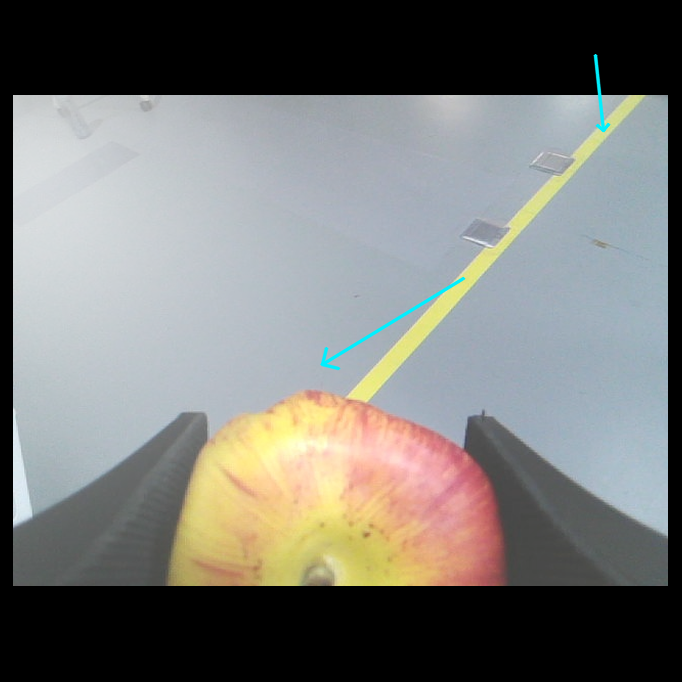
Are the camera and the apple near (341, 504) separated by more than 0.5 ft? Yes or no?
no
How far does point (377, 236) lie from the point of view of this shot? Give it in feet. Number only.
5.6
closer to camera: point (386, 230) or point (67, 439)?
point (67, 439)
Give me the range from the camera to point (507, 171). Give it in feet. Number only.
6.1
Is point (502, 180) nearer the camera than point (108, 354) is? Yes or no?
no
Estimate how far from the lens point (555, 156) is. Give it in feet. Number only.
6.1
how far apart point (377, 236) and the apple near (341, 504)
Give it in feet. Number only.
5.4
